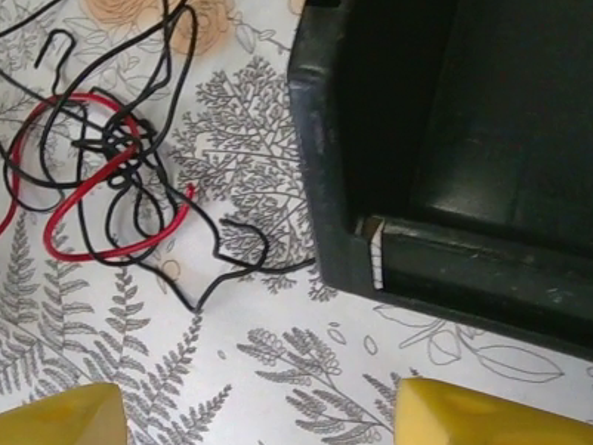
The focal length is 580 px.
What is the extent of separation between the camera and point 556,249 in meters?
0.157

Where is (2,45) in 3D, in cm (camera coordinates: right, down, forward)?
(-12.8, -7.7, 23.7)

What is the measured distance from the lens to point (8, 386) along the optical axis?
219 mm

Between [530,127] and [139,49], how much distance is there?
0.453ft

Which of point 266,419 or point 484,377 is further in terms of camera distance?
point 266,419

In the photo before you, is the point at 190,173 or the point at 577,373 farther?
the point at 190,173

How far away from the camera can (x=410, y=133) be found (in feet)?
0.510

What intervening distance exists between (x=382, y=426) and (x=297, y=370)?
2.9 centimetres

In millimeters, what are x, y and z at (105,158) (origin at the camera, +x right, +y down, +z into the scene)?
(-72, -24, 211)

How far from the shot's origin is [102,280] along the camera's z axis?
208mm

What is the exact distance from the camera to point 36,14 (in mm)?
231

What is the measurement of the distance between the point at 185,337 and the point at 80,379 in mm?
47

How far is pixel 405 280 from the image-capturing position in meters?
0.134

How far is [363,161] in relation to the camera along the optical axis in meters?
0.126

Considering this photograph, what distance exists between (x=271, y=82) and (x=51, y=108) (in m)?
0.097

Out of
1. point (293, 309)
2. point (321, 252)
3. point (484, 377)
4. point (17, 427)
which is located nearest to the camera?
point (17, 427)

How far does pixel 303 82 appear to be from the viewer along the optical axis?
0.341 ft

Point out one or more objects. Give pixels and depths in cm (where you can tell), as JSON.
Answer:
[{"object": "cables", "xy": [102, 172]}, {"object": "black box", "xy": [516, 55], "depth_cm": 16.3}]
